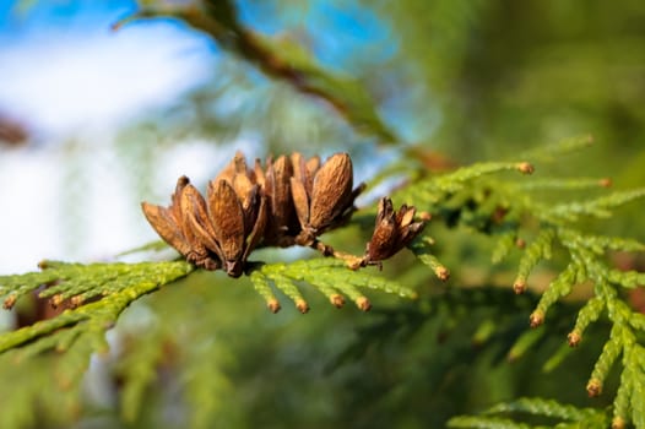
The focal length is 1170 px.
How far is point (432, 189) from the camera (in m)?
0.153
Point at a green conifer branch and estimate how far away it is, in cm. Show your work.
Position in the image: (321, 281)
Endpoints: (250, 278), (416, 293)
Size in pixels = √((416 - 250)² + (293 - 278)²) = 167 px
True size ≈ 1.9 cm
Depth = focal length · true size / size in pixels = 1170 · 1.9 / 167 = 13.3 cm
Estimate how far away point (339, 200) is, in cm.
14.0
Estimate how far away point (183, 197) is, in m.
0.137
